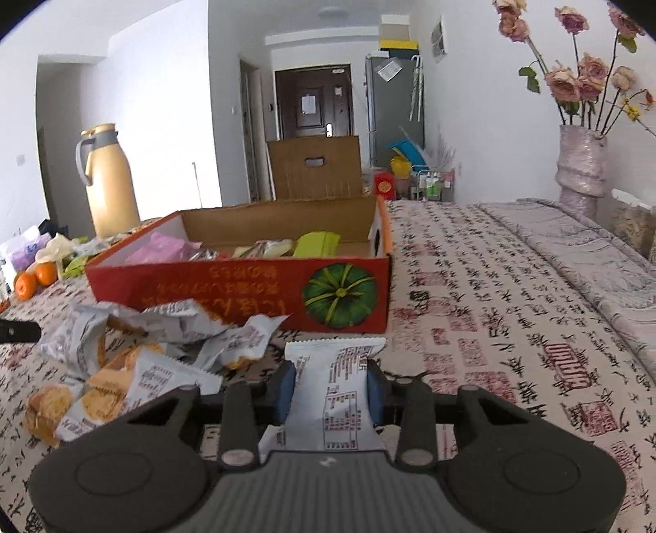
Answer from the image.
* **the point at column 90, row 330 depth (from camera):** 199 mm.
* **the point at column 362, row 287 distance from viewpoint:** 231 mm.
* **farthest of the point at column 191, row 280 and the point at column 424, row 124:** The point at column 424, row 124.
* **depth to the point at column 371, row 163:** 2928 mm.
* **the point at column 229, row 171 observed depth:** 2867 mm.
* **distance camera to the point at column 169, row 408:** 76 mm.
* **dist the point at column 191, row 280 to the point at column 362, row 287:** 144 mm.
